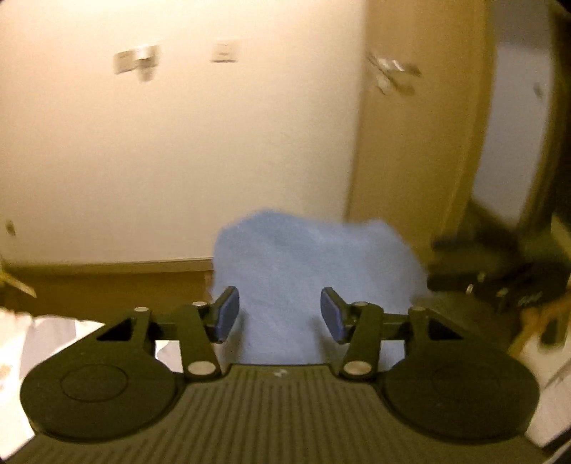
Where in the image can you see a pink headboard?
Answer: Pink headboard not visible
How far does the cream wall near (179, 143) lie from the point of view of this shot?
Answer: 102.6 cm
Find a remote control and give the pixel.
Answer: Not visible
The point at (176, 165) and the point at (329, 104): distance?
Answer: 72.2 cm
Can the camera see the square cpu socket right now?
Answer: No
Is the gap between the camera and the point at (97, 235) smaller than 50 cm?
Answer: No
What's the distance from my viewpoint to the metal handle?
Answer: 75.3 cm
